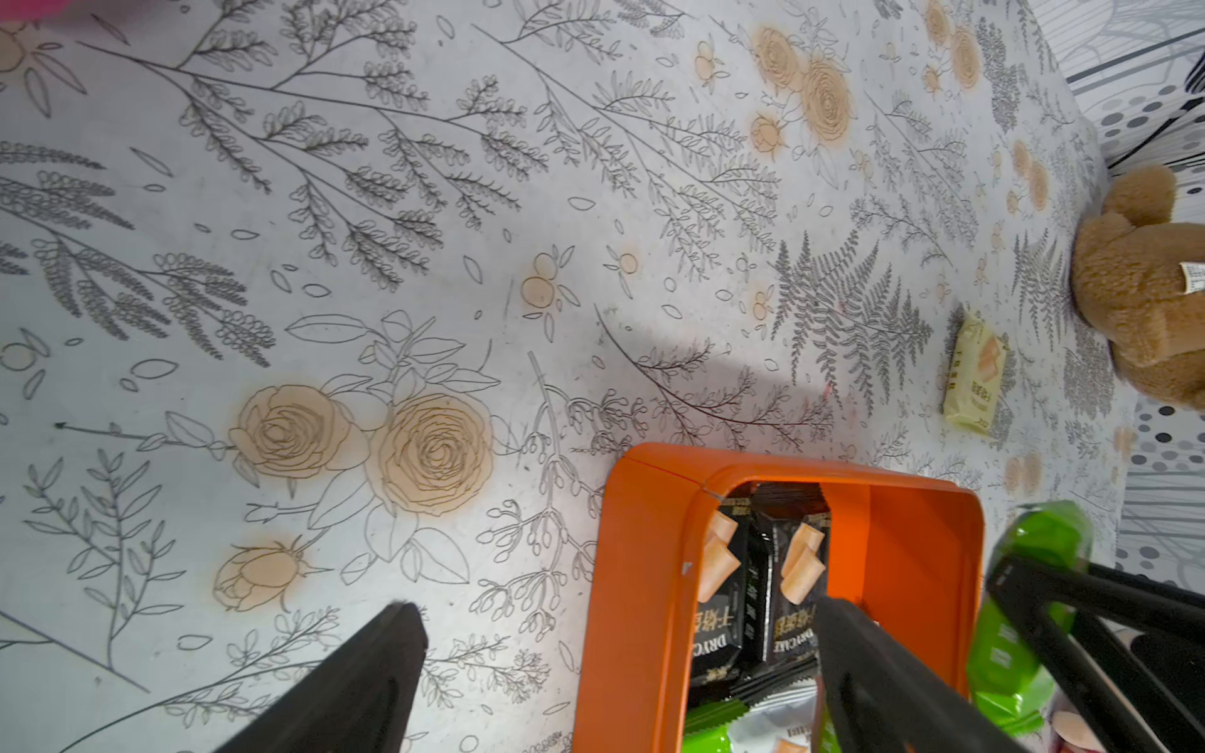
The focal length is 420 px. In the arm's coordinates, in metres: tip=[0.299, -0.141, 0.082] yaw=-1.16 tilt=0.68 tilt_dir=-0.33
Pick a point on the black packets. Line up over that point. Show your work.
Black packets: pixel (718, 605)
Where the gripper would land: (514, 524)
Gap right in the picture ≈ 0.070 m
Gap up in the picture ≈ -0.032 m
Picture right, in the arm's axes = (cos(yaw), sin(yaw)) = (cos(-1.16), sin(-1.16)) = (0.399, -0.917)
Picture up, in the arm's axes = (-sin(yaw), cos(yaw)) = (0.917, 0.399)
Move = gap right × picture right + gap up × picture up = 0.070 × (0.399, -0.917) + (-0.032) × (0.917, 0.399) = (-0.001, -0.077) m
Target = tip + move = (0.299, -0.141) + (-0.001, -0.077) = (0.298, -0.218) m
Distance to move = √((-0.001)² + (-0.077)²) = 0.077 m
Lined up already (within 0.02 m)? 0.077 ≥ 0.02, so no
